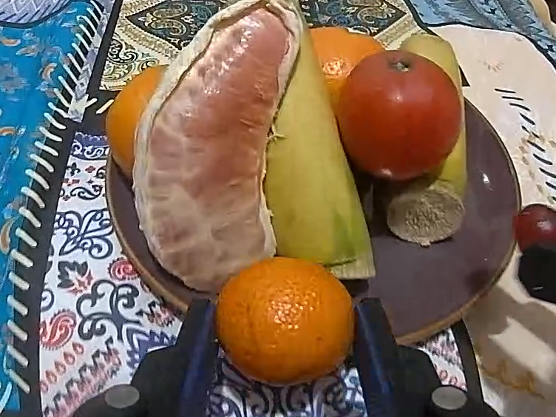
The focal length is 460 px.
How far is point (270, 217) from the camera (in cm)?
16.0
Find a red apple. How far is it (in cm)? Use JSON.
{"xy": [401, 116], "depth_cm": 14.9}
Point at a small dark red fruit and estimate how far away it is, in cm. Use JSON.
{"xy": [542, 225], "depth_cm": 13.1}
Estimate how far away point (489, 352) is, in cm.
16.8
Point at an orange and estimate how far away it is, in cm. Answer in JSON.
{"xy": [285, 327], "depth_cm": 10.4}
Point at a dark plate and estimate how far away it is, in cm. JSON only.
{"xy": [465, 267], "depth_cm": 17.8}
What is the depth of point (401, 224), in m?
0.189
